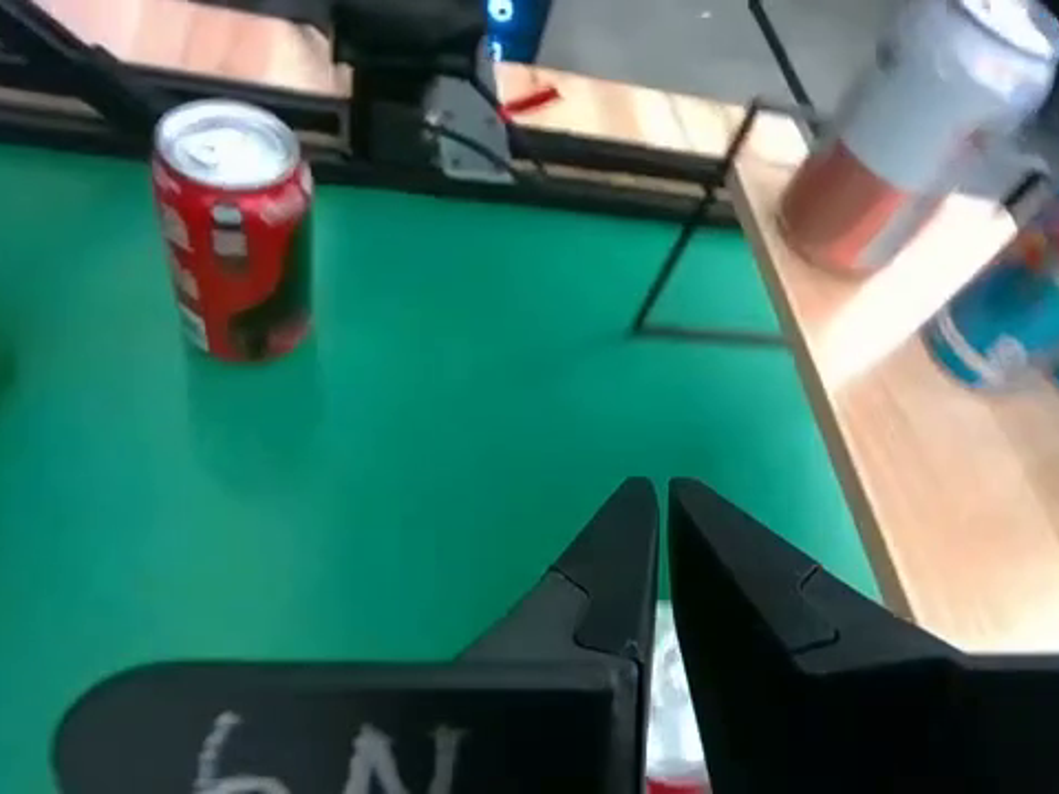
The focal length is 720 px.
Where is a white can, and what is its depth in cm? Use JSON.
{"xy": [956, 80], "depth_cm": 26.5}
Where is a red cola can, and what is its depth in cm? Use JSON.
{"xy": [230, 173], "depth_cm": 29.8}
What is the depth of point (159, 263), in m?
0.40
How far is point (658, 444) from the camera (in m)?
0.44
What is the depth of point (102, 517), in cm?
32.0
